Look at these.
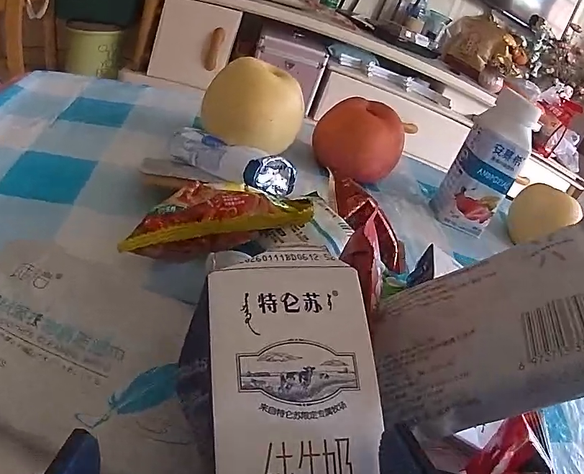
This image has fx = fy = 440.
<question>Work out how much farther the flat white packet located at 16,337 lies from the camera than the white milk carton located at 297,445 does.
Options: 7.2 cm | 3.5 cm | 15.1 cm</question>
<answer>3.5 cm</answer>
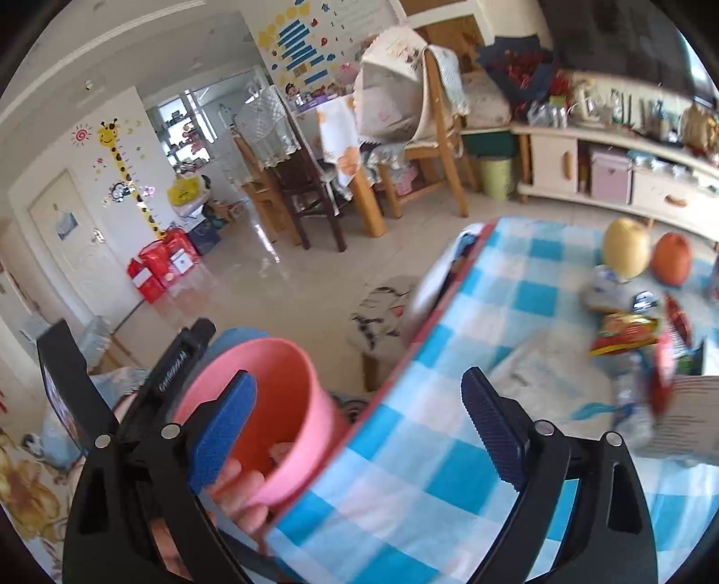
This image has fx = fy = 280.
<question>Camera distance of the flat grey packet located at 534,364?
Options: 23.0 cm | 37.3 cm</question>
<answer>23.0 cm</answer>
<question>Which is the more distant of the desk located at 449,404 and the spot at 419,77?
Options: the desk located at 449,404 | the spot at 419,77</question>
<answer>the spot at 419,77</answer>
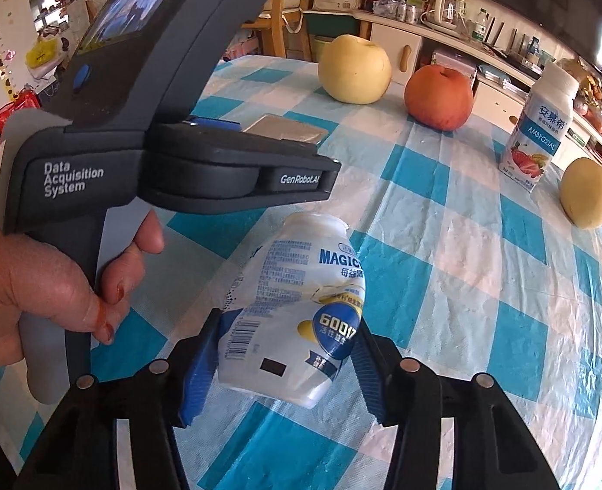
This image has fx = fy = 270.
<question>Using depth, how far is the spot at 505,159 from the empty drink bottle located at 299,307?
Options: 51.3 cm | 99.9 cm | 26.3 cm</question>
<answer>26.3 cm</answer>
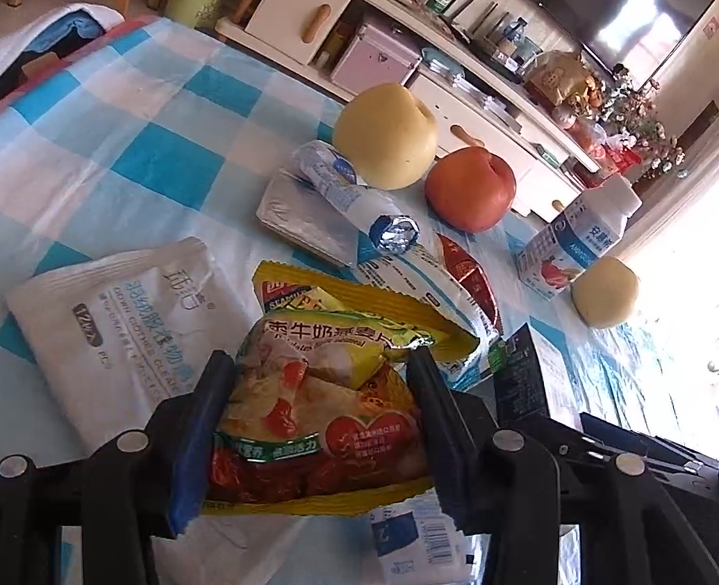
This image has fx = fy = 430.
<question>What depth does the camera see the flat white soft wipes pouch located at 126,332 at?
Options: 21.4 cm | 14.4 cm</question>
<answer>14.4 cm</answer>
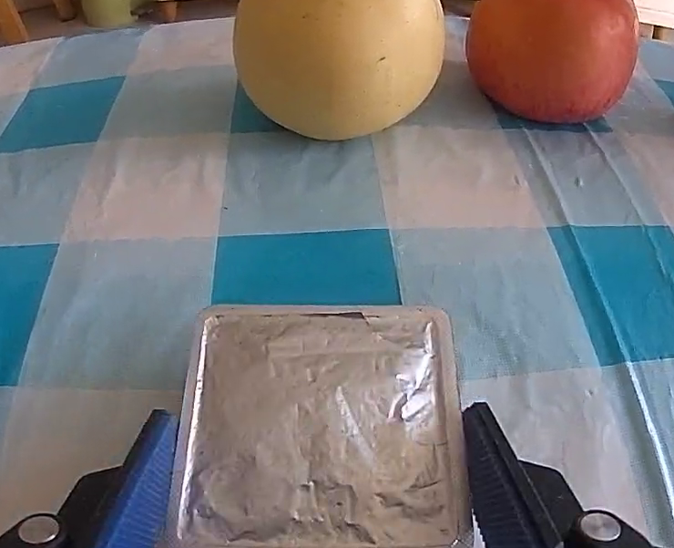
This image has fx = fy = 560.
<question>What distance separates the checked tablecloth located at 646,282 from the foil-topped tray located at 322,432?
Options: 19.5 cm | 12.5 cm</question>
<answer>12.5 cm</answer>
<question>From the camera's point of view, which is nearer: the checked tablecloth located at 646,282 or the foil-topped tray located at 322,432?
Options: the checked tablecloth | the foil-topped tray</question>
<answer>the foil-topped tray</answer>
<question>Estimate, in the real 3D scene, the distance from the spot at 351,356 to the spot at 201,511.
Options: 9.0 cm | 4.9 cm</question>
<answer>4.9 cm</answer>
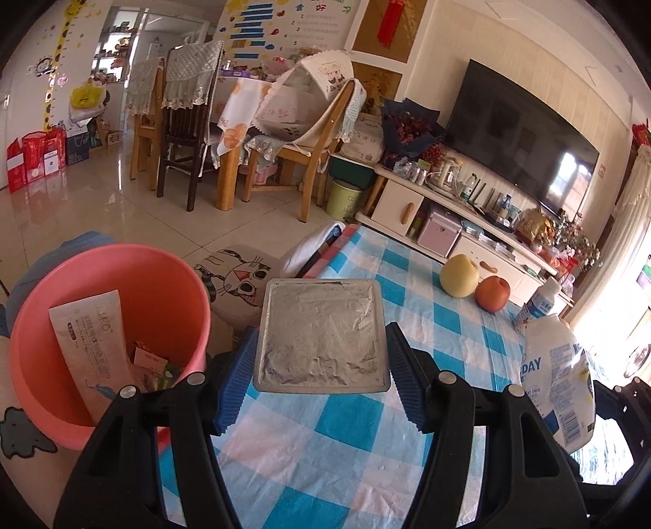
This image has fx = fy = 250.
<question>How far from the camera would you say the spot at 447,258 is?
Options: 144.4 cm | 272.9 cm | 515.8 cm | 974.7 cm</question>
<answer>144.4 cm</answer>
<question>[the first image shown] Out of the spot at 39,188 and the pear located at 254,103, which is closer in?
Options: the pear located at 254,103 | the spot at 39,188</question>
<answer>the spot at 39,188</answer>
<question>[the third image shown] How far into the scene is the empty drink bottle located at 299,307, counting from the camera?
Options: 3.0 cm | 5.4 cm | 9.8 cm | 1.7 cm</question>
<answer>9.8 cm</answer>
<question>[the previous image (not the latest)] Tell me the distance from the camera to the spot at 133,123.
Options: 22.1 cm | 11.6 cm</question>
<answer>22.1 cm</answer>
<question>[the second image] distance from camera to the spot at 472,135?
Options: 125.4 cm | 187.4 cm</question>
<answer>125.4 cm</answer>
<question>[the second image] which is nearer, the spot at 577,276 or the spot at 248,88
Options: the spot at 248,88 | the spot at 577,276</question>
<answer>the spot at 577,276</answer>
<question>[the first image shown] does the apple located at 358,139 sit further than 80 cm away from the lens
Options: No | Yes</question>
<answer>No</answer>
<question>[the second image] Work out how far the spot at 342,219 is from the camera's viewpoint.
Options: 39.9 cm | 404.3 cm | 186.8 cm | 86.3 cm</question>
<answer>186.8 cm</answer>
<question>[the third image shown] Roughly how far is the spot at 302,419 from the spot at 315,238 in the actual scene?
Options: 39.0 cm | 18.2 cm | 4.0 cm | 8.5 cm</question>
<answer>8.5 cm</answer>
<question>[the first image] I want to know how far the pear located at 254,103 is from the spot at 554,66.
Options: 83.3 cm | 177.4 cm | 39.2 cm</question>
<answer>177.4 cm</answer>
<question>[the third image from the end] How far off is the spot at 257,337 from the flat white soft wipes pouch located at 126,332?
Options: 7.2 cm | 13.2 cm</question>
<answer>7.2 cm</answer>
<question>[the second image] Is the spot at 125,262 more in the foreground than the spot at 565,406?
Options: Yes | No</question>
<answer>No</answer>
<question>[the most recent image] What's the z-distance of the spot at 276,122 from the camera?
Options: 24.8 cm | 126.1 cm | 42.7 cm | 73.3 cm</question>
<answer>126.1 cm</answer>
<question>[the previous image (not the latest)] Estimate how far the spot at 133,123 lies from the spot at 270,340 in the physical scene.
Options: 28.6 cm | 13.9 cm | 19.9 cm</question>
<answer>13.9 cm</answer>
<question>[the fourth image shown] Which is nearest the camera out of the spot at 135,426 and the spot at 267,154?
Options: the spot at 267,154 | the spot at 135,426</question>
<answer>the spot at 135,426</answer>
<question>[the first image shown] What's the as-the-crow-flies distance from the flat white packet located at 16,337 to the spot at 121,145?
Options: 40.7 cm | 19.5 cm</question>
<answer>19.5 cm</answer>
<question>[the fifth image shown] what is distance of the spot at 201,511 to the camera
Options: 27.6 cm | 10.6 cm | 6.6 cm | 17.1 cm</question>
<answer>10.6 cm</answer>
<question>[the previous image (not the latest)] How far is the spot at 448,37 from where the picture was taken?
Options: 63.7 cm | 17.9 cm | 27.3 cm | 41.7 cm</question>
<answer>27.3 cm</answer>
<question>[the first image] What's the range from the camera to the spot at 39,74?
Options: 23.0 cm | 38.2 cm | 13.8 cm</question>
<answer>38.2 cm</answer>
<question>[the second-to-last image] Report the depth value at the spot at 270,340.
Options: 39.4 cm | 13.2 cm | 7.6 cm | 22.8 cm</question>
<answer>13.2 cm</answer>
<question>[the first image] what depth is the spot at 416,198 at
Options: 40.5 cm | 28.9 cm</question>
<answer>40.5 cm</answer>
